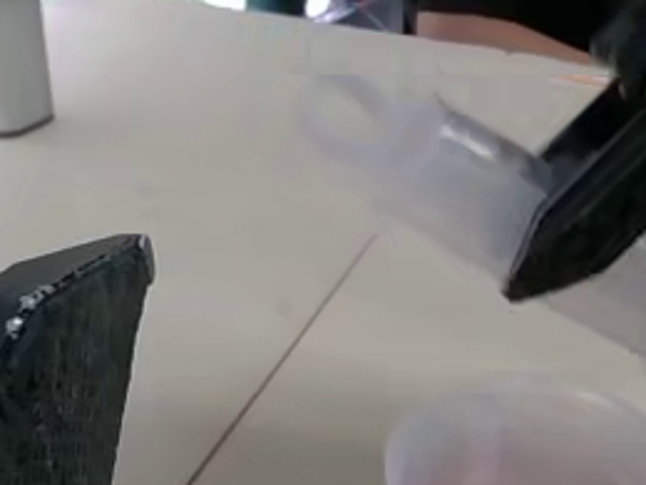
What's the camera's distance to pixel (465, 172)? about 262 millimetres
What's the camera's distance to pixel (575, 212)? about 252 millimetres
What's the camera's distance to pixel (177, 421)? about 383 millimetres
